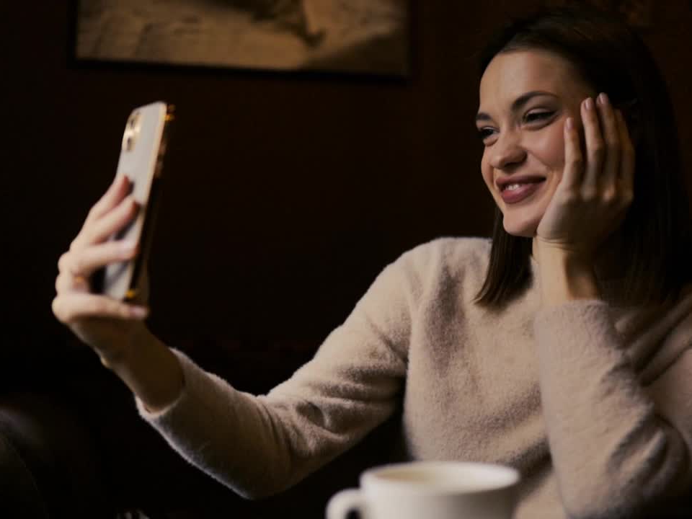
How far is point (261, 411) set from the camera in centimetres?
112

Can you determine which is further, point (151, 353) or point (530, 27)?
point (530, 27)

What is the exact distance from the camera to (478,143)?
2.38m

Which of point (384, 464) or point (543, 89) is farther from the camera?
point (384, 464)

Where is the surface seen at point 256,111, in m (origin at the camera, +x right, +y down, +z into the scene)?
(-0.23, -0.39, 2.28)

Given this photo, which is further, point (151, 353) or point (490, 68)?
point (490, 68)

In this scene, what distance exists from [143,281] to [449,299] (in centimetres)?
62

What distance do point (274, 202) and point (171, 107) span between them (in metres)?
1.50

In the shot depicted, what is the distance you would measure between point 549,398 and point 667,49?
1740 mm

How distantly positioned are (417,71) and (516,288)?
45.8 inches

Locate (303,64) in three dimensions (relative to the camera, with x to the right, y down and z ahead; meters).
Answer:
(-0.11, -0.51, 2.28)

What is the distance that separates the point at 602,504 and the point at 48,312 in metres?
1.55

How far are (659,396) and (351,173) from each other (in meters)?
1.34

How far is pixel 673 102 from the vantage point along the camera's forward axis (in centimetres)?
246

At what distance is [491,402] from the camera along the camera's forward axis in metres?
1.28

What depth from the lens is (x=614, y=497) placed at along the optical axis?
0.98 metres

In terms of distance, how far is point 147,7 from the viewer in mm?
2207

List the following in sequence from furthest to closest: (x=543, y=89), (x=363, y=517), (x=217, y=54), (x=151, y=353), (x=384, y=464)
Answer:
1. (x=217, y=54)
2. (x=384, y=464)
3. (x=543, y=89)
4. (x=151, y=353)
5. (x=363, y=517)

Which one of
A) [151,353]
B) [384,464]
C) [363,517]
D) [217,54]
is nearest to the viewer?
[363,517]

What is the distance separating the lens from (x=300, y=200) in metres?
2.31

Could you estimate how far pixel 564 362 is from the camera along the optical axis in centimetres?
101

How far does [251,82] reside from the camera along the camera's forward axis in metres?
2.27

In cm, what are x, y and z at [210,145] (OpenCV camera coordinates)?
(-35, -30, 227)
